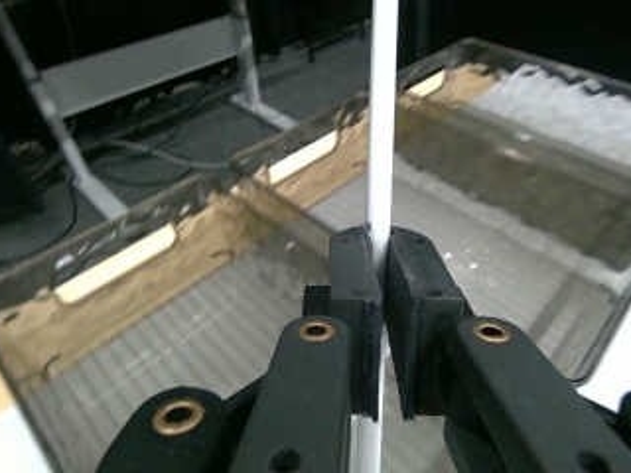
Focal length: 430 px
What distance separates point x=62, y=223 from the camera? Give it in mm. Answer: roughly 1466 mm
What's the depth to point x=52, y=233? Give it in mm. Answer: roughly 1434 mm
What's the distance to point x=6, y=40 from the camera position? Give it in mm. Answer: roughly 1185 mm
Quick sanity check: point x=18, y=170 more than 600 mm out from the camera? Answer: yes
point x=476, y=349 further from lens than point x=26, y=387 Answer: no
